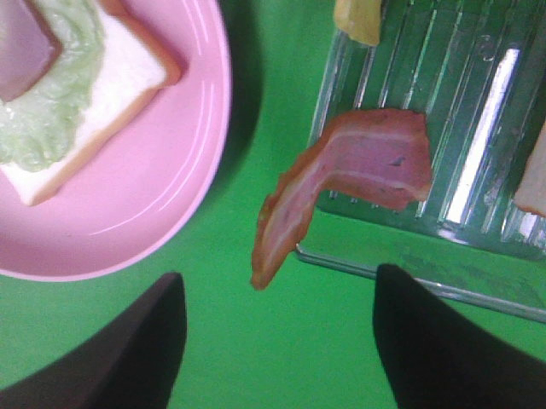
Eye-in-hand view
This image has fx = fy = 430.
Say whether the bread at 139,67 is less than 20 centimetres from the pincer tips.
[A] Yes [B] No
[A] Yes
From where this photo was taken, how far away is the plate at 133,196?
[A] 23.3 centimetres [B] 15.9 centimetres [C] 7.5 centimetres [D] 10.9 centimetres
[A] 23.3 centimetres
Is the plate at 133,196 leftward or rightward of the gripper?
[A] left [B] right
[A] left
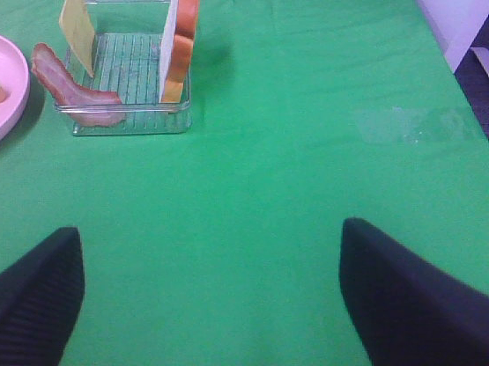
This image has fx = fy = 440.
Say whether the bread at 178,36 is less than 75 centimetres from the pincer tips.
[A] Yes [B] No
[A] Yes
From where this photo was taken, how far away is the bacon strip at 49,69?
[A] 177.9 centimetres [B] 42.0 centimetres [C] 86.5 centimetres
[B] 42.0 centimetres
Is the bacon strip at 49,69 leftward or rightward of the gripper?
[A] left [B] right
[A] left
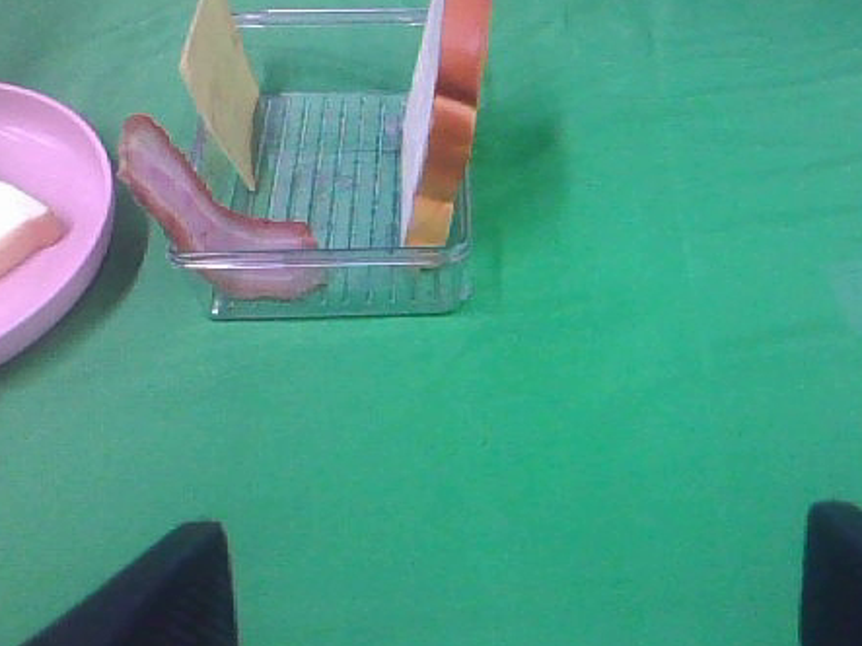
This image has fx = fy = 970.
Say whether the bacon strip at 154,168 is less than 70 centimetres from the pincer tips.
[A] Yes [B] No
[A] Yes
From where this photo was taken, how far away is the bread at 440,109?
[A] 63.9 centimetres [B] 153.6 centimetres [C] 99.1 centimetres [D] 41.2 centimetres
[D] 41.2 centimetres
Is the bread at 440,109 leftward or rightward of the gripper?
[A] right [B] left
[B] left
